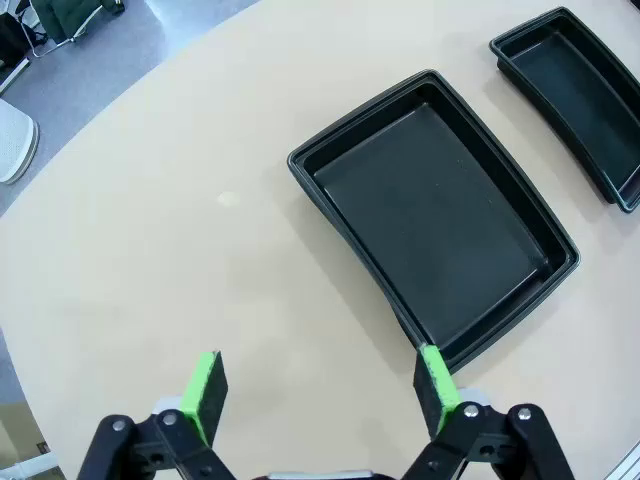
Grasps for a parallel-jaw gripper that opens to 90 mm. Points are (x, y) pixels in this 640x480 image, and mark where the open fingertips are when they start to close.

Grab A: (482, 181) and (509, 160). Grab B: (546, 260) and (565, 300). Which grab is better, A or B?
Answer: A

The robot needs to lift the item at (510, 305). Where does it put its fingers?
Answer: [[477, 196], [513, 146]]

